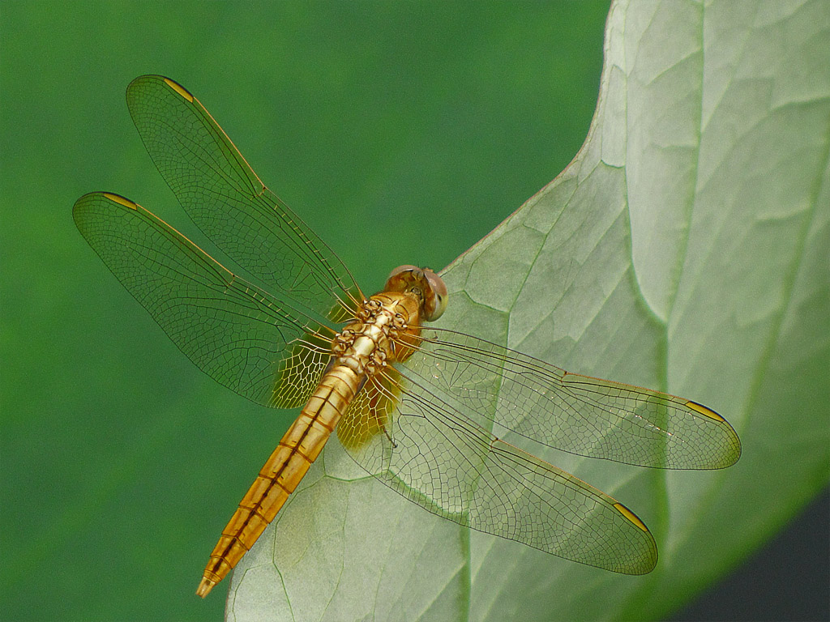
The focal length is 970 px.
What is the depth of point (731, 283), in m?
0.086
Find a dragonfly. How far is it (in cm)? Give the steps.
Position in the image: (376, 364)
Endpoints: (87, 195), (655, 548)
Span in pixels = √((655 - 87)² + (548 - 195)²) = 669 px
Actual span ≈ 6.1 cm
Distance from the camera = focal length × actual span / span in pixels = 970 × 6.1 / 669 = 8.8 cm
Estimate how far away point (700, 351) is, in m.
0.087
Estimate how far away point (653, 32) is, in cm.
7.6
